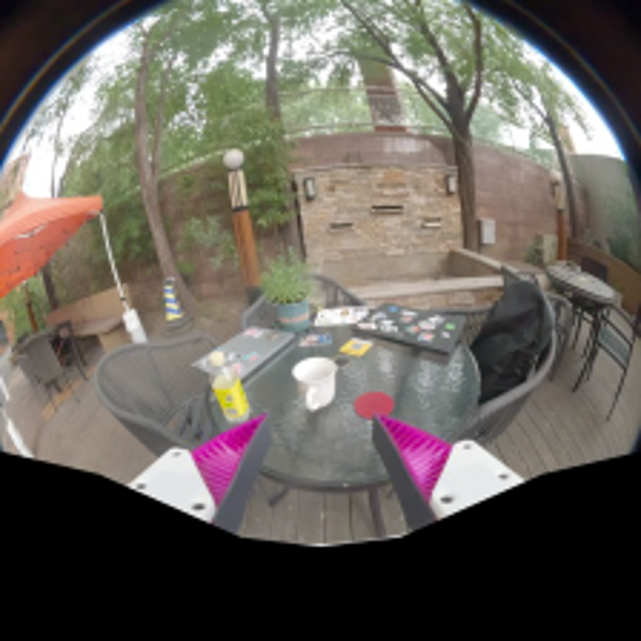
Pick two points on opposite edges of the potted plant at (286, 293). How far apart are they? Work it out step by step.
Real size ≈ 16.8 cm
Edges: (271, 301), (310, 283)
Size in the image = sqrt((310 - 271)^2 + (301 - 283)^2) = 43 px
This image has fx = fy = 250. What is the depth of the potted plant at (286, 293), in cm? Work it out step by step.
Distance = focal length * real size / size in the image = 250 * 16.8 / 43 = 97.7 cm
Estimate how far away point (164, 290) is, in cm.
278.3
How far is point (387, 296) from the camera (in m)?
2.347
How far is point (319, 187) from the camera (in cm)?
326.5
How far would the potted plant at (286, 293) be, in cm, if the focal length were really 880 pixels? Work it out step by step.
Distance = focal length * real size / size in the image = 880 * 16.8 / 43 = 343.8 cm
